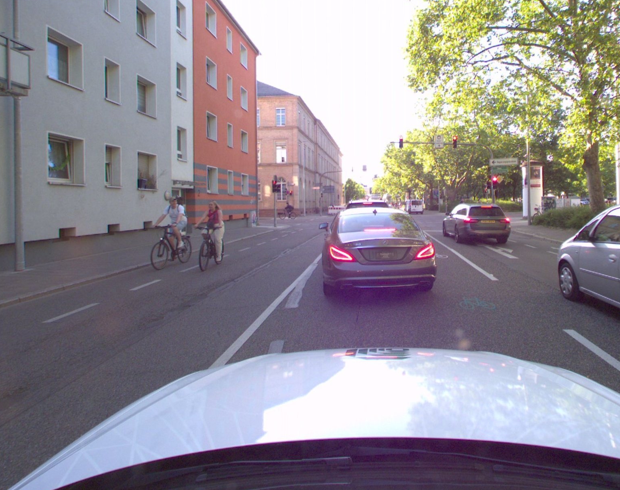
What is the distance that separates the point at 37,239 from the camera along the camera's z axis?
1109 centimetres

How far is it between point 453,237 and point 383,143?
56.3 meters

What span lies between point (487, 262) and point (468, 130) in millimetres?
39845

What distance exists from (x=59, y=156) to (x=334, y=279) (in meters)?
10.5

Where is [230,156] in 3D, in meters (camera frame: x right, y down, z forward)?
(-4.48, -5.15, 23.34)

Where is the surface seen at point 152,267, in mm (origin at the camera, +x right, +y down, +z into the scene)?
(-4087, 505, 11447)

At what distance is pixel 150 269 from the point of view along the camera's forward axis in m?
10.9

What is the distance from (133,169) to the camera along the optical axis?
48.2 ft

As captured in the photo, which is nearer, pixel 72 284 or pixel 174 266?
pixel 72 284

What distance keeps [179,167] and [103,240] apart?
17.5ft

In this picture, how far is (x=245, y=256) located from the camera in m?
12.6

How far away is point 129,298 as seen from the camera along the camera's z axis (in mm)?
7581

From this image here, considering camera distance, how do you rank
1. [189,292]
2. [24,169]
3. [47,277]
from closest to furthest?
[189,292]
[47,277]
[24,169]

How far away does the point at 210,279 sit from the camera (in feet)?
29.5

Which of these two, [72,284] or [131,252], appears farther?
[131,252]

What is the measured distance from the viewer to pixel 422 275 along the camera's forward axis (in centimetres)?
566

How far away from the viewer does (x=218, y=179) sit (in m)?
21.8

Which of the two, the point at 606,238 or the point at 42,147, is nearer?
the point at 606,238

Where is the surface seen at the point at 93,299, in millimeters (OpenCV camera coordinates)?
(-3664, 871, 7660)

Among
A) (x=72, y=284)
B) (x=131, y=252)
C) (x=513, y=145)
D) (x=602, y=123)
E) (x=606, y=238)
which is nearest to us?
(x=606, y=238)

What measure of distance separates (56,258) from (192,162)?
8330 mm

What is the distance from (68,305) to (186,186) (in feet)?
39.0

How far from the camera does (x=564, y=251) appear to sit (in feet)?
18.7
